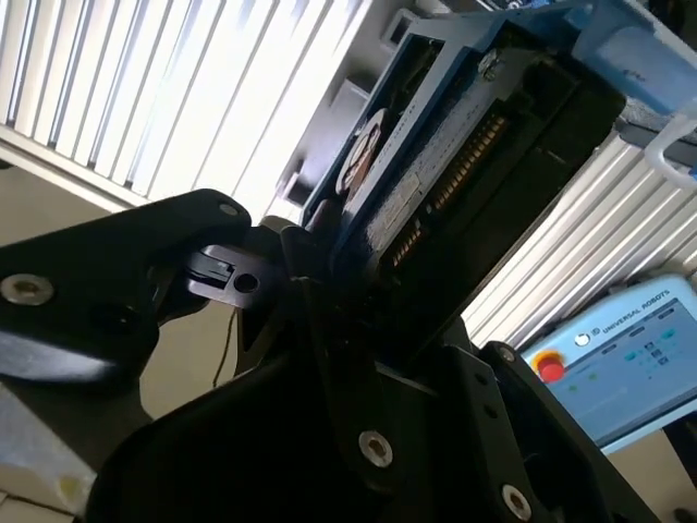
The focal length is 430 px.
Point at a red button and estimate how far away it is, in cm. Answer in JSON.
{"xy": [550, 369], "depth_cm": 50.5}
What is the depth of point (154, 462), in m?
0.056
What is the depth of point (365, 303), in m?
0.105
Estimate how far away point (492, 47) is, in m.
0.097
